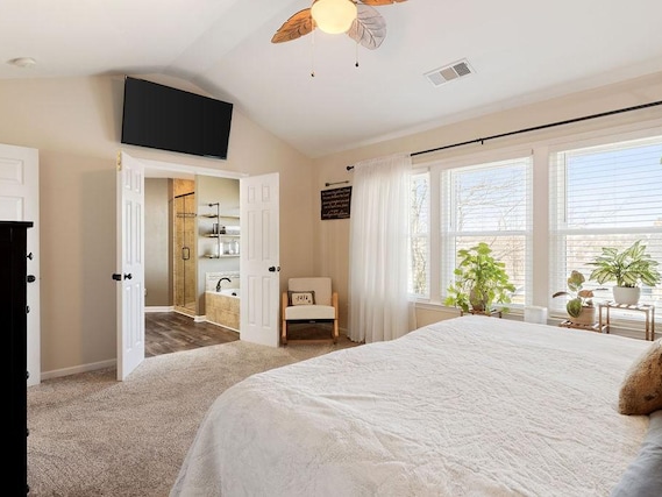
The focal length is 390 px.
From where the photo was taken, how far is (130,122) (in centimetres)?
392

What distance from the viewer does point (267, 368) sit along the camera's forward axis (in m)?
3.71

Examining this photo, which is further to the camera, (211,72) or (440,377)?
(211,72)

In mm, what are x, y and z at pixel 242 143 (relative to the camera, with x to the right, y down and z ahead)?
(-1092, -1301, 4851)

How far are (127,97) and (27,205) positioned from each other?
1352 mm

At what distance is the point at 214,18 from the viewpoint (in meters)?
3.03

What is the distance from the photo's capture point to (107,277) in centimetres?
388

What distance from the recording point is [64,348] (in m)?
3.63

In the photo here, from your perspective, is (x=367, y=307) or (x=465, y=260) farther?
(x=367, y=307)

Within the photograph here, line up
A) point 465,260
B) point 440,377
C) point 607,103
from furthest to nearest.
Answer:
point 465,260 → point 607,103 → point 440,377

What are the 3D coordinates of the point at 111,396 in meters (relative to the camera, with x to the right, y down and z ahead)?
(-1.70, 1.15, 3.07)

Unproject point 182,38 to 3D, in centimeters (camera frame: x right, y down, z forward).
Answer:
(-124, -176, 329)

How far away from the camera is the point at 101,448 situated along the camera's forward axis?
2263 millimetres

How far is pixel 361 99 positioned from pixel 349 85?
23 centimetres

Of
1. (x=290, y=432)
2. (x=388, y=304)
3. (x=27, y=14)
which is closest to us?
(x=290, y=432)

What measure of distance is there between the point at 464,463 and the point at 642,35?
309 centimetres

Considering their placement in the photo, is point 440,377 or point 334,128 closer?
point 440,377

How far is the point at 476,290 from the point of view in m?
3.52

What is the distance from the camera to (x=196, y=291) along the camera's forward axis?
652cm

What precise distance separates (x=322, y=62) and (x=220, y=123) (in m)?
1.56

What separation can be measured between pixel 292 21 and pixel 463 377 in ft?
6.83

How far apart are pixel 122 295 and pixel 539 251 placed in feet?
12.2

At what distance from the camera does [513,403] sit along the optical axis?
1.15 metres
